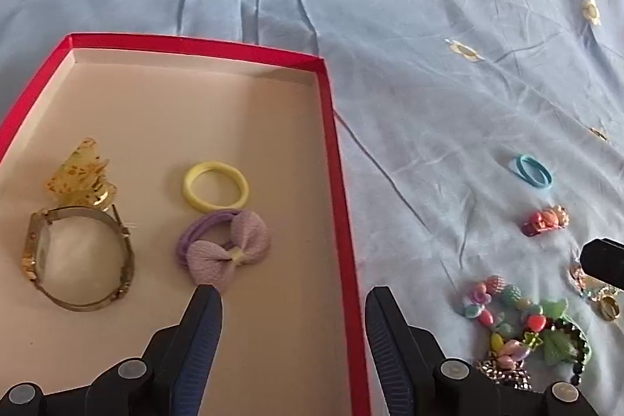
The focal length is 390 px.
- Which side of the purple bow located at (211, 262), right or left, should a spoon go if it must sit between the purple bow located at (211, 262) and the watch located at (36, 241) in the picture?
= left
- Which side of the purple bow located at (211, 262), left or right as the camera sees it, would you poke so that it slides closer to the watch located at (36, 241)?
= right
